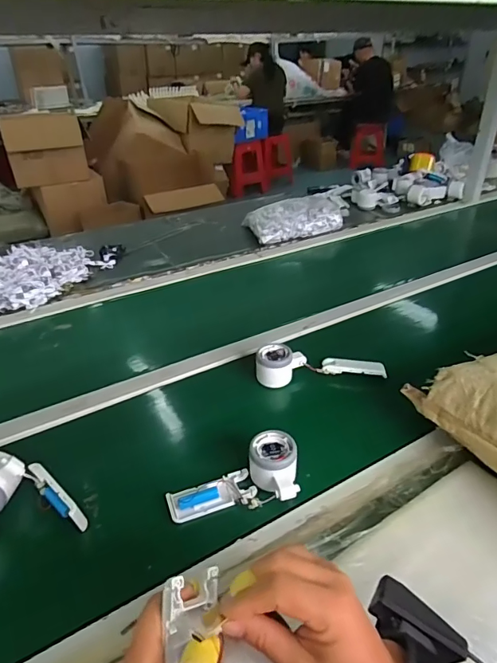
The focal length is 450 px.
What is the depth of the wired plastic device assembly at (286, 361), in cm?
73.4
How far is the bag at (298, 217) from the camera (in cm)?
129.5
